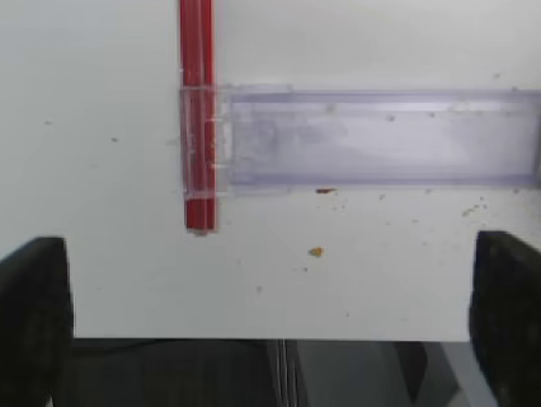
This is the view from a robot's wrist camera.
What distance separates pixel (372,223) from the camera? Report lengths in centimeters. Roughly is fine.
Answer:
around 23 cm
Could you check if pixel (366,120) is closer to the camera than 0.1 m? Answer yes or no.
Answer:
no
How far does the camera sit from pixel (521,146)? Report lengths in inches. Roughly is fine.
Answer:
around 8 in
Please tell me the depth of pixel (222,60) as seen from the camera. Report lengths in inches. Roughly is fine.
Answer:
around 8 in
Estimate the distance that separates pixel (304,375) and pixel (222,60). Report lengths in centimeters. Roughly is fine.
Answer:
around 54 cm
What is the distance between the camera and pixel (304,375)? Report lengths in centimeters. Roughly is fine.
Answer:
around 68 cm
